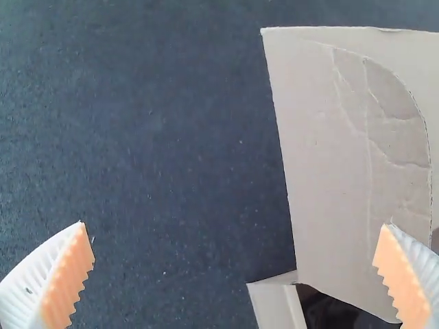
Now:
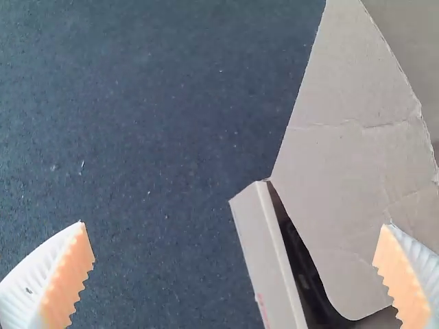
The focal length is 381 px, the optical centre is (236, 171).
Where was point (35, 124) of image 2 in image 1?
[40, 191]
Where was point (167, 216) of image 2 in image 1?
[184, 298]
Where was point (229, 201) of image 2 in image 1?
[247, 285]
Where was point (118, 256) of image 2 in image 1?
out of view
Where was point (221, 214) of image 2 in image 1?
[241, 296]
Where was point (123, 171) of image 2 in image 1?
[138, 250]
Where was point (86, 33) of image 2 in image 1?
[93, 91]
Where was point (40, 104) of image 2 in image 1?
[44, 169]
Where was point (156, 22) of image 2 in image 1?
[170, 82]
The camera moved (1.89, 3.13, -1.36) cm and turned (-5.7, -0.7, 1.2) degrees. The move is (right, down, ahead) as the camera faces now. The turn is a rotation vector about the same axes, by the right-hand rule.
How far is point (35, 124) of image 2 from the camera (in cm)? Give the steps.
In image 1: (40, 191)
Lens distortion: too large to triangulate
Estimated depth ≈ 26.6 cm
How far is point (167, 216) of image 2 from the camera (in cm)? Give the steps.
In image 1: (184, 298)
Lens distortion: too large to triangulate
Estimated depth ≈ 27.4 cm
